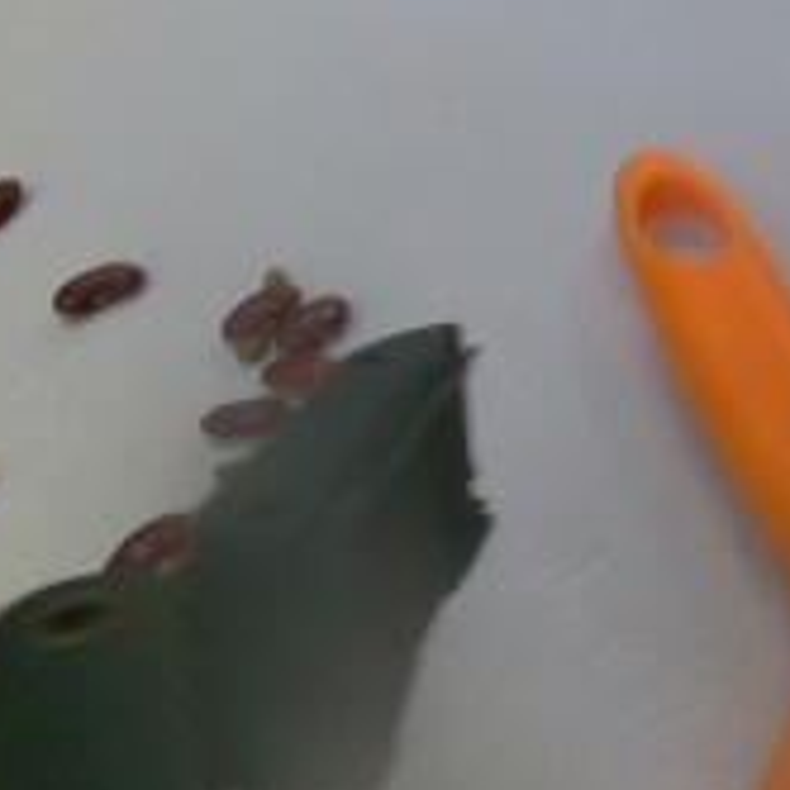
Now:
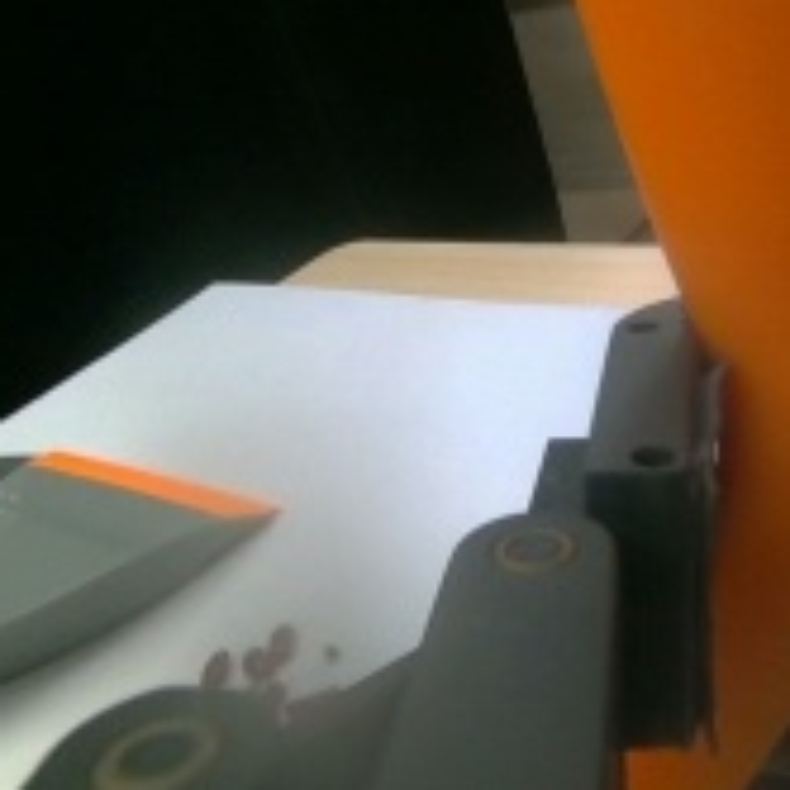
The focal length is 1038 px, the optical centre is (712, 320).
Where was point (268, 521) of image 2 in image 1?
out of view
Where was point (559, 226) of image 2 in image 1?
out of view
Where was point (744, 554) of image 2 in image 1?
moved
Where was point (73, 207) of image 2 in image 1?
out of view
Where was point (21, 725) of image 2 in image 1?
out of view
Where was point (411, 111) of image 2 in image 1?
out of view
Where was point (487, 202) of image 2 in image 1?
out of view
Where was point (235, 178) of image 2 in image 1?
out of view
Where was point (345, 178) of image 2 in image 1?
out of view
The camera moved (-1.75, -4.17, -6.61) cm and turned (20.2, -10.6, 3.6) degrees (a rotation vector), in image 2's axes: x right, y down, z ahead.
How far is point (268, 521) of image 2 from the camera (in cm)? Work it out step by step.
Match in image 1: out of view, so can't triangulate
Depth by eye ~ 40.9 cm
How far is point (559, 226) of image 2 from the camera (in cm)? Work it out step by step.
Match in image 1: out of view, so can't triangulate
Depth by eye ~ 146.2 cm
